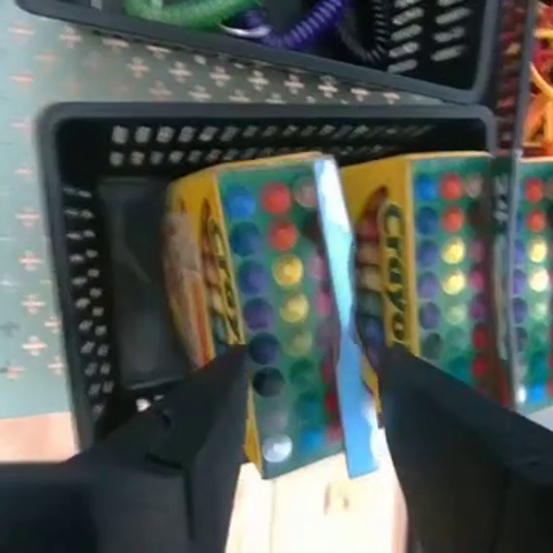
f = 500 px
Question: how far is the yellow-green crayon box at (x=246, y=261) in front of gripper along the direction its pointing
(Unit: millimetres)
Answer: 9 mm

Question: Side of the yellow-green crayon box at (x=246, y=261) with respect to the end effector: left or right?
Answer: Left

